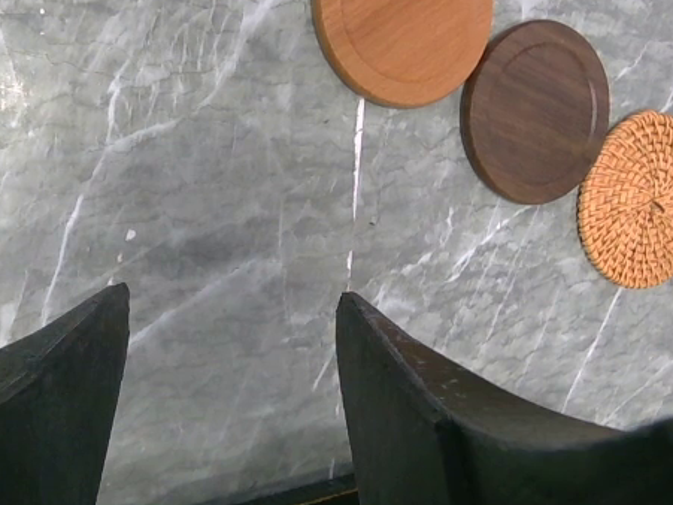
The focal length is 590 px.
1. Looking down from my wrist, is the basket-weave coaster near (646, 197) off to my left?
no
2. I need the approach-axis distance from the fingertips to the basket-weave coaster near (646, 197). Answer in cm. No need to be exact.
14 cm ahead.
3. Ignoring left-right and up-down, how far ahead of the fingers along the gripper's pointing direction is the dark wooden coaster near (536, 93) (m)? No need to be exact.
Still 0.15 m.
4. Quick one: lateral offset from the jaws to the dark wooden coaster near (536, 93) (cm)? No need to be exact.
Best guess: 14 cm right.
